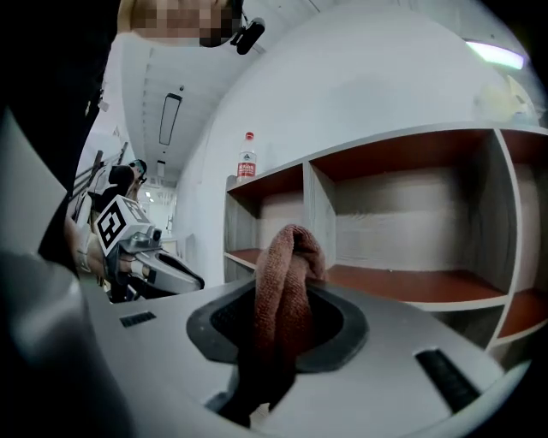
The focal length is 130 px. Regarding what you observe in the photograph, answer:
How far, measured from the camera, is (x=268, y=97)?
0.56 metres

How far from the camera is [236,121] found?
0.80 meters

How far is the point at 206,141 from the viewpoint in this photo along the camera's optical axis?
1.38 meters

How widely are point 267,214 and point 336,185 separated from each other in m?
0.26

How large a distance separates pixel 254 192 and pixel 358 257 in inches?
14.17

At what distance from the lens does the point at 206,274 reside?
919 mm

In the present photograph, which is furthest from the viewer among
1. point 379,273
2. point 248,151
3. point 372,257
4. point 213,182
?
point 213,182

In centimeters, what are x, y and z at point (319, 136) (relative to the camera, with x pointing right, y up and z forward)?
(13.0, 23.9, 34.4)

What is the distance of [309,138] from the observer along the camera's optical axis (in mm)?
370

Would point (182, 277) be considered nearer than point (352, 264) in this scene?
Yes

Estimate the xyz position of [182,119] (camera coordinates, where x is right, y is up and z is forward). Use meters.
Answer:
(-1.608, 1.660, 1.626)

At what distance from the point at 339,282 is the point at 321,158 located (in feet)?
0.71

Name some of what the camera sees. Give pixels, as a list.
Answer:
- shelf (403,287)
- cloth (288,274)

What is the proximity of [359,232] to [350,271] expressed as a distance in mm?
89

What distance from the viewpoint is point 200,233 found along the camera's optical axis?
107.1cm

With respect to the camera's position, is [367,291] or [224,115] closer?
[367,291]

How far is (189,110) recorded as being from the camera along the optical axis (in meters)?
1.49

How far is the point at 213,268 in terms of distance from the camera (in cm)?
81.5
